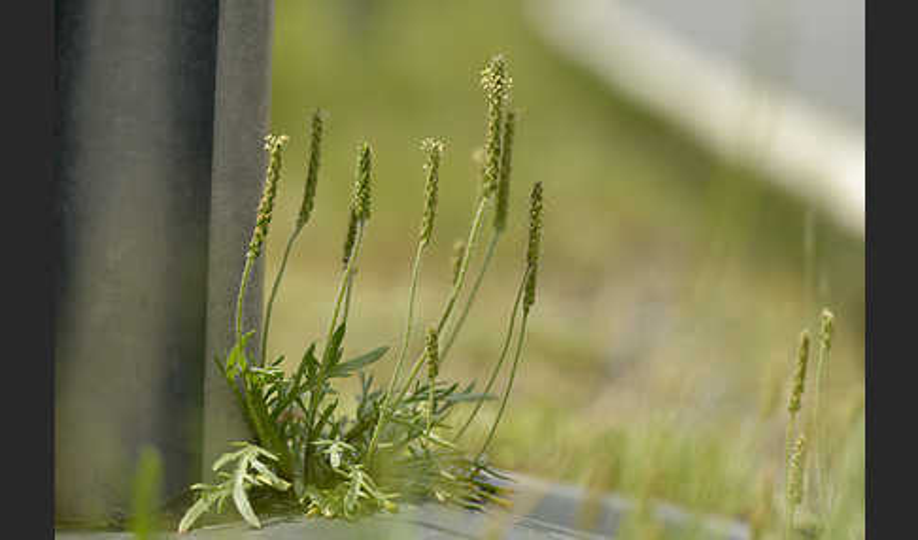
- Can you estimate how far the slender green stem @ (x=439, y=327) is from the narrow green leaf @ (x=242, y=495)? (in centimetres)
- 7.5 centimeters.
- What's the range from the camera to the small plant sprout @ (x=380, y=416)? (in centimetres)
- 44.3 centimeters.
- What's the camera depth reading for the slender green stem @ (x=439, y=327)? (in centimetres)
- 42.1 centimeters.
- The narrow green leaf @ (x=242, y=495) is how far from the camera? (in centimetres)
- 40.1 centimeters.
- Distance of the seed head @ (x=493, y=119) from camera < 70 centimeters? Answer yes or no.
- Yes.
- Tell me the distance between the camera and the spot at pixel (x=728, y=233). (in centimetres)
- 29.0 centimeters.
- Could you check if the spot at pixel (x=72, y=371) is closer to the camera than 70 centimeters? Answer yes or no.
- Yes.
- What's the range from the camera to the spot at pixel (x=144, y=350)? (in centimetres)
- 41.5 centimeters.
